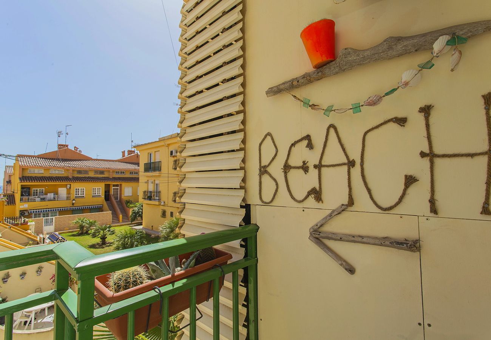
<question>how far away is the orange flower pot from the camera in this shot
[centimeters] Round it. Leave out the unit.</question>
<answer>90</answer>
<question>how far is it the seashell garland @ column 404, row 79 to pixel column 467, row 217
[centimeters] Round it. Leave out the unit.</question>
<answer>45</answer>
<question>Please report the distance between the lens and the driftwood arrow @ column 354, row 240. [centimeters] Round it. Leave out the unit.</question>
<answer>89</answer>
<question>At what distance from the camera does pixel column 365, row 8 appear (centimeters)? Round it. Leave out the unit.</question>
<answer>90</answer>
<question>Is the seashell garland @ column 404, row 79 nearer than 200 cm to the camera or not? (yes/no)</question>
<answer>Yes.</answer>
